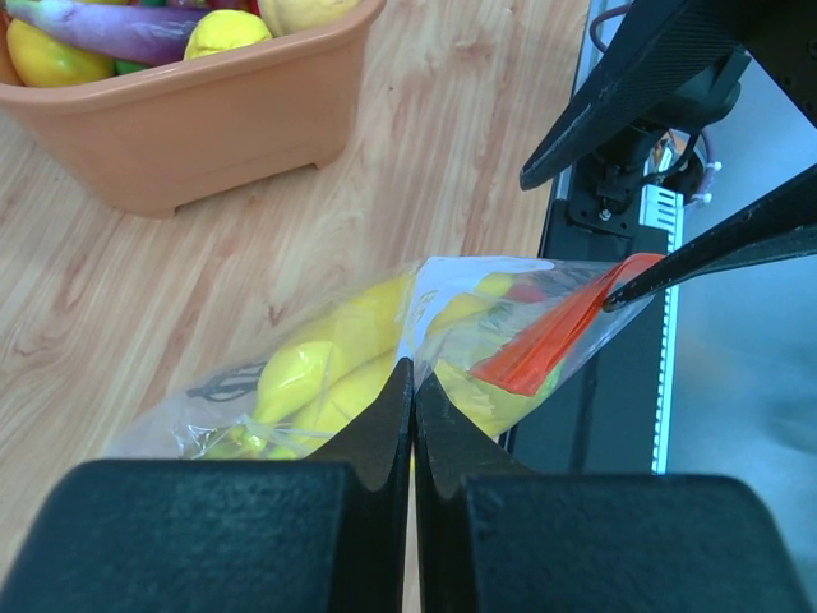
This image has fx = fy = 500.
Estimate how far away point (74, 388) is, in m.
0.367
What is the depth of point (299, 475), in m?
0.033
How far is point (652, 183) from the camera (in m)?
0.500
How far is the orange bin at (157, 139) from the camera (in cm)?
33.1
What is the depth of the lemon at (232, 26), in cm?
31.2
